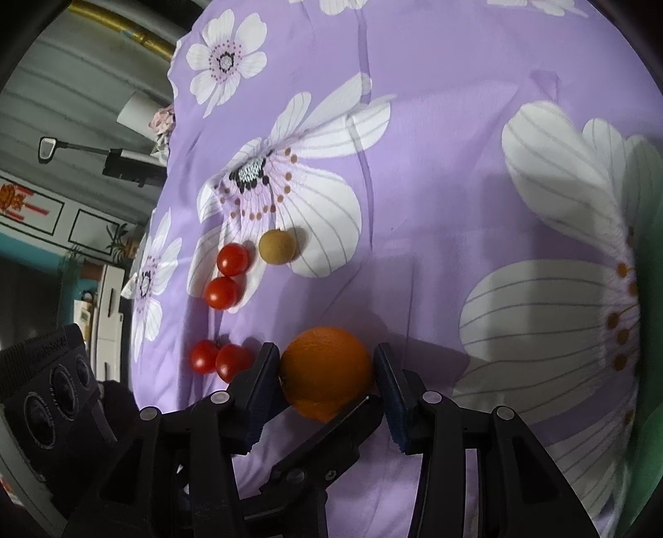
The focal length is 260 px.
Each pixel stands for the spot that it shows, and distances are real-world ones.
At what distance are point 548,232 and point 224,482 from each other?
5.25 inches

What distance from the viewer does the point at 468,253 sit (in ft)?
0.338

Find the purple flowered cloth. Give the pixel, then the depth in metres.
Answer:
(435,137), 0.113 metres

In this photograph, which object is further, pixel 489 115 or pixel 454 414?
pixel 489 115

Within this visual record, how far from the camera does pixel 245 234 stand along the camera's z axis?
202 mm

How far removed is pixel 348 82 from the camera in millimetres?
185

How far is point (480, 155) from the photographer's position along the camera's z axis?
0.324ft

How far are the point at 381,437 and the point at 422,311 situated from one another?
65mm

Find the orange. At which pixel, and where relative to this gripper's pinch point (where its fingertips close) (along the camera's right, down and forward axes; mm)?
(326, 373), offset (-3, 0, -31)

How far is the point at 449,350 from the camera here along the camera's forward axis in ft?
0.334

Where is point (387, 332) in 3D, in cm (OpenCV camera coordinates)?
(2.8, 2.4, 12.2)

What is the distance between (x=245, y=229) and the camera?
0.660 feet

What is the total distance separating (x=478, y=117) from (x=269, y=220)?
6.17 inches

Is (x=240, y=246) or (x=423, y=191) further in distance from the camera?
(x=240, y=246)

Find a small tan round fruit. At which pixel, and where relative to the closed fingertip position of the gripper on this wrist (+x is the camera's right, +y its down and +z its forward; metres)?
(278, 246), offset (-0.034, -0.060, 0.027)

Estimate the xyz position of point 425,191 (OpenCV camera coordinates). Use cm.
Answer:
(5.0, -4.9, 12.3)

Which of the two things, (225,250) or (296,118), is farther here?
(296,118)

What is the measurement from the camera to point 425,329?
11.1 cm

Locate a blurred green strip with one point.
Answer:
(649,331)

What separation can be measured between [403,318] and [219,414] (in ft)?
0.296

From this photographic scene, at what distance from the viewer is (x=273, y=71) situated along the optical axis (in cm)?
29.3
